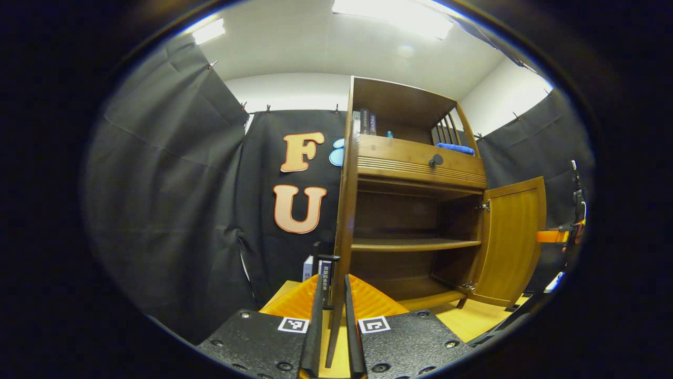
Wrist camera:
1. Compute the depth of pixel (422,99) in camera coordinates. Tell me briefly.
Approximately 64.0 cm.
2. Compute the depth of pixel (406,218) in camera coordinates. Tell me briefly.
Approximately 77.8 cm.
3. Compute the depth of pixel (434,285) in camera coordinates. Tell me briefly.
Approximately 59.1 cm.
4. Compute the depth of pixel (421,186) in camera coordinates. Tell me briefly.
Approximately 46.1 cm.
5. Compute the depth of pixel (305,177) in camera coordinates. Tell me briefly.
Approximately 96.6 cm.
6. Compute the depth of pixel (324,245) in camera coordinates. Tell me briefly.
Approximately 91.2 cm.
